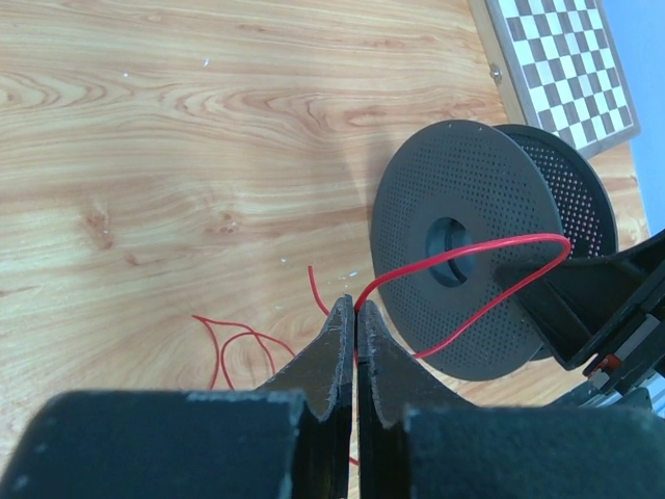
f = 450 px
In this image, the depth of the spot at pixel (658, 99) is roughly 73.0 cm.
In this image, the depth of the spot at pixel (477, 35) is roughly 55.2 cm.
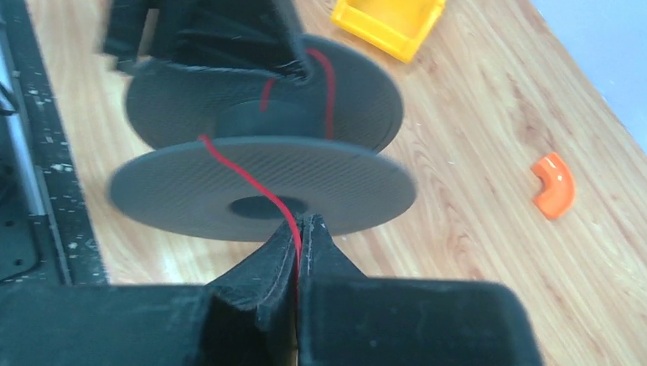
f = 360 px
In this image, the depth of the spot at pixel (46, 35) is roughly 41.6 cm.
In this image, the depth of the spot at pixel (209, 155) is roughly 16.3 cm.
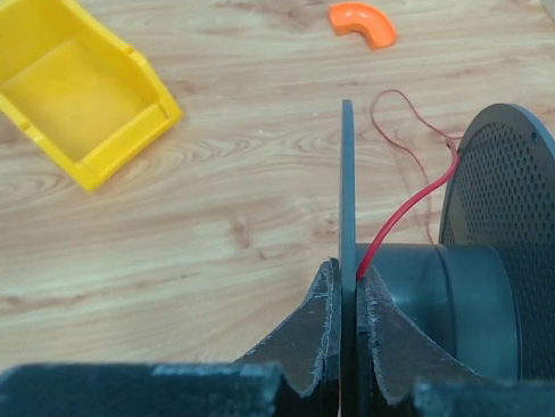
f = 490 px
In this image, the depth of the spot at pixel (338, 6) is roughly 58.7 cm.
In this image, the depth of the spot at pixel (274, 23) is roughly 59.9 cm.
